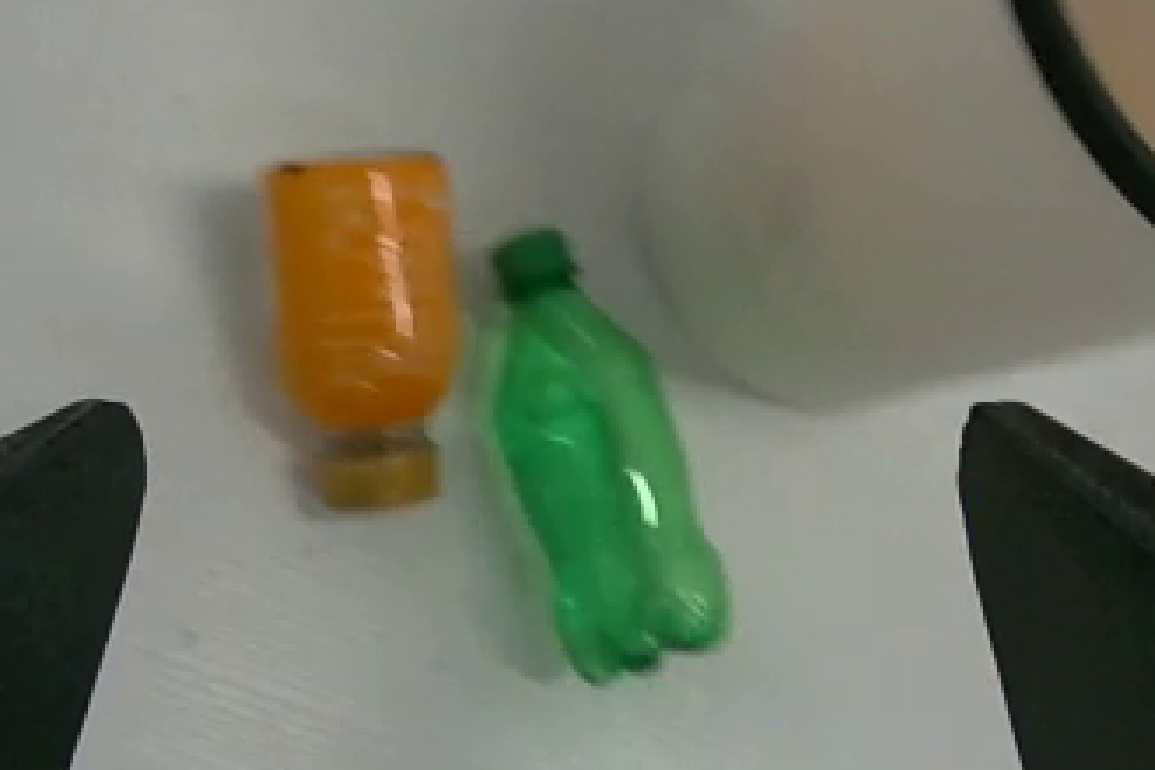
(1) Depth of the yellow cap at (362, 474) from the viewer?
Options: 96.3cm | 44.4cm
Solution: 44.4cm
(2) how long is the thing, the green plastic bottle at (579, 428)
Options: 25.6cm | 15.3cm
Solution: 15.3cm
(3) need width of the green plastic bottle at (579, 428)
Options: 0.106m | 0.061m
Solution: 0.061m
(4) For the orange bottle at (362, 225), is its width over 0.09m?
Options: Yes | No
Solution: No
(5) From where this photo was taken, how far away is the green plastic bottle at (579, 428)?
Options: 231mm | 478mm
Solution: 478mm
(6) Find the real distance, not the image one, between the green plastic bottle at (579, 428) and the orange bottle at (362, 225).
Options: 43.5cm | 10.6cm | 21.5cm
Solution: 10.6cm
